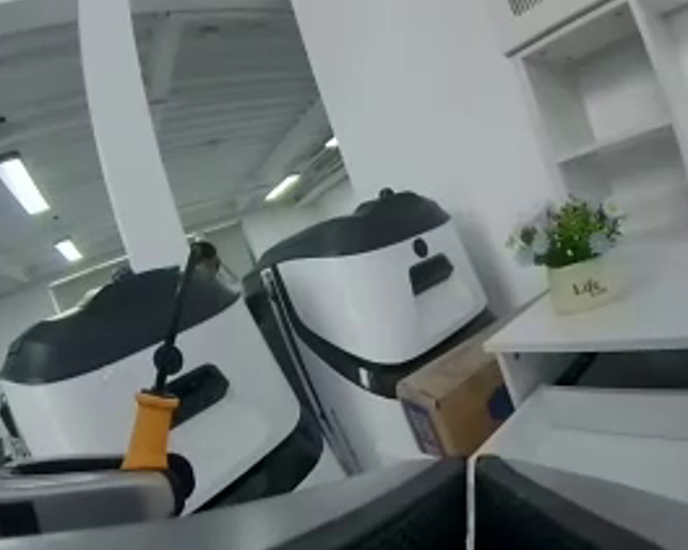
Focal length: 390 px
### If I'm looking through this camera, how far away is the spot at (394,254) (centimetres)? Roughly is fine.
That's 97 centimetres.

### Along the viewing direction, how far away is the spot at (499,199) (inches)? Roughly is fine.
Around 44 inches.

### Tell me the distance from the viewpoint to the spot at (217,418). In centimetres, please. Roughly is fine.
Close to 74 centimetres.

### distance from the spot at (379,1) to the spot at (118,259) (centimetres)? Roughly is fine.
Somewhere around 576 centimetres.

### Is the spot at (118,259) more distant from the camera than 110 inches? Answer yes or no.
Yes.

